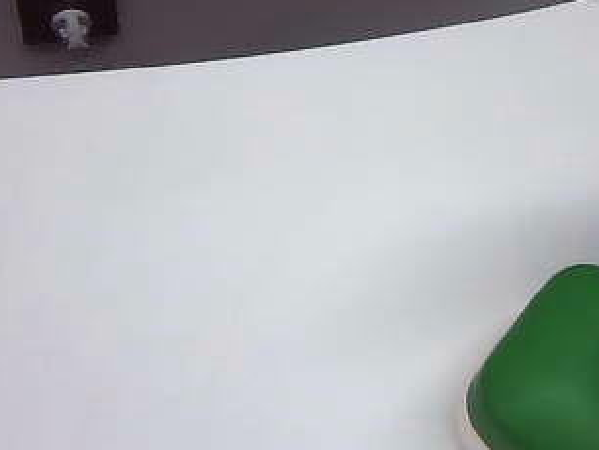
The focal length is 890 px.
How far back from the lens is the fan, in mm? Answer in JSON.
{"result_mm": null}
how far is it the white table at column 67, row 317 to the surface at column 143, row 300
Give it in mm. Answer in JSON.
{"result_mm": 30}
How far does the camera sit from the small black fixture, in mm? Answer in JSON.
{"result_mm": 861}
